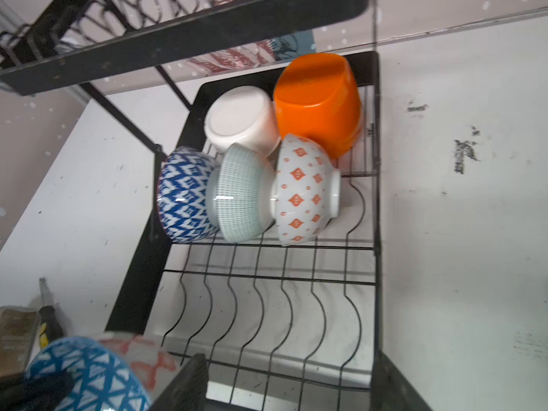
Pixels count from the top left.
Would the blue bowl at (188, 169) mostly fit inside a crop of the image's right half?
no

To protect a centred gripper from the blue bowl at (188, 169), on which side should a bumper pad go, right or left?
left

